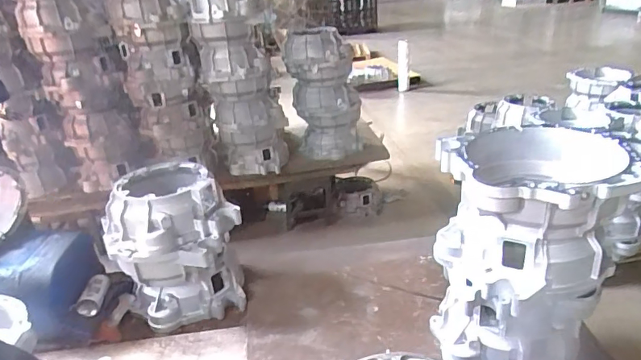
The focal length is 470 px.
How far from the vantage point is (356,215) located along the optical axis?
2.75 meters

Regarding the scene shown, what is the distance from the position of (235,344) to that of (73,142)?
1601mm

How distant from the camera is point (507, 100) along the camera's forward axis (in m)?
2.50

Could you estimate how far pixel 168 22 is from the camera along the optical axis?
210.5 centimetres

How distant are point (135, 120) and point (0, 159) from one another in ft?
3.45

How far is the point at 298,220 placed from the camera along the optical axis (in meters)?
2.77

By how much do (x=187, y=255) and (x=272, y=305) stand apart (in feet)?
0.97

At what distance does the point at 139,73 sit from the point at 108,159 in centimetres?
45.6

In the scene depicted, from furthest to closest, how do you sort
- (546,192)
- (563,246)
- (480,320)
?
(480,320) > (563,246) > (546,192)

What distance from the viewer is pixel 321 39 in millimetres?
2306

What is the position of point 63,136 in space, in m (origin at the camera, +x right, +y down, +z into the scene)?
(-1.248, -0.208, 2.310)

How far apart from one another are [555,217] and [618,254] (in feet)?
4.64

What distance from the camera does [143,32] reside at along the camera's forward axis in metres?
2.15

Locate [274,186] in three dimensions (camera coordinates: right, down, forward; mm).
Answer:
(-244, 37, 2490)

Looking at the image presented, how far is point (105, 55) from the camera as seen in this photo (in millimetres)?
2196

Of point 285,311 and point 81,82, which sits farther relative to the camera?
point 81,82

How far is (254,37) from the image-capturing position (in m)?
2.14

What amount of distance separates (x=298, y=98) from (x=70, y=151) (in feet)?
3.82

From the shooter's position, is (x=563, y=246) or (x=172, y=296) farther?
(x=172, y=296)

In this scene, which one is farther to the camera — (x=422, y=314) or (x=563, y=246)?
(x=422, y=314)

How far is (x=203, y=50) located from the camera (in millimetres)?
2233

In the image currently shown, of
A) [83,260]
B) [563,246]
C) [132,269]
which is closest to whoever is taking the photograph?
[563,246]

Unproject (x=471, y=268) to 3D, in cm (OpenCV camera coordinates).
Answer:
(32.7, 19.3, 99.9)
